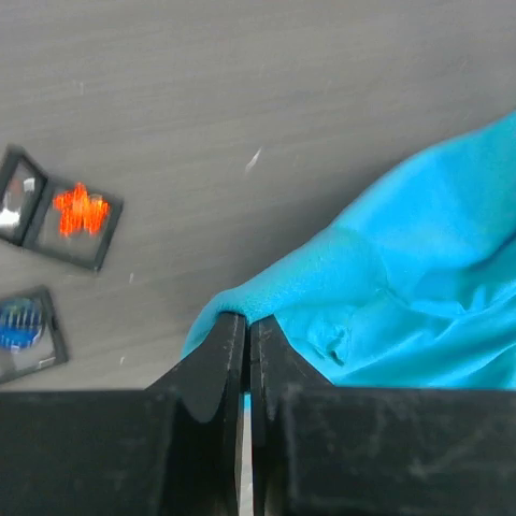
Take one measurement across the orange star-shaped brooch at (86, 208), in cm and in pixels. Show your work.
Real span ≈ 4.2 cm
Endpoints: (58, 210), (109, 208)
Span in the image = sqrt((109 - 58)^2 + (210 - 208)^2) = 51 px
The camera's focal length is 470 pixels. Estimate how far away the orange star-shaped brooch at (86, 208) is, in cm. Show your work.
Distance = focal length * real span / span in the image = 470 * 4.2 / 51 = 38.7 cm
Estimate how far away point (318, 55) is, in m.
0.47
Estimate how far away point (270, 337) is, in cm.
11.2
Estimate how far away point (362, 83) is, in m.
0.48
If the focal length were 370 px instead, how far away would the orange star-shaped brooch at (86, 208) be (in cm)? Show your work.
Distance = focal length * real span / span in the image = 370 * 4.2 / 51 = 30.5 cm
